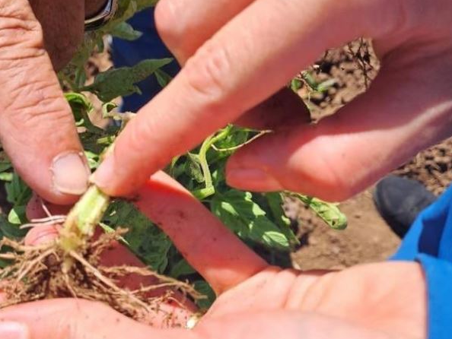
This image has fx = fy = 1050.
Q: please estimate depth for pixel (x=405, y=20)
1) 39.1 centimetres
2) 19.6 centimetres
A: 1
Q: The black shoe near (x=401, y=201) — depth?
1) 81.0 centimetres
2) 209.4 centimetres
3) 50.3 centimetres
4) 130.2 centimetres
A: 1
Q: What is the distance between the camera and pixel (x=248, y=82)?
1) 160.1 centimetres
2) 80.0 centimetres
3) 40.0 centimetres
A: 3
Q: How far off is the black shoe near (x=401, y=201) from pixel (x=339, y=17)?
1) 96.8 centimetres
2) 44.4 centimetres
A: 2
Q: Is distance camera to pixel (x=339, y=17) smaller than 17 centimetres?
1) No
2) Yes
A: 1
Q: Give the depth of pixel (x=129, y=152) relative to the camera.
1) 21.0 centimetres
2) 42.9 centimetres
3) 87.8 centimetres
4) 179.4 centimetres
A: 2
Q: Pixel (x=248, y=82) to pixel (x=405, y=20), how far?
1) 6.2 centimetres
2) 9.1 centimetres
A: 1
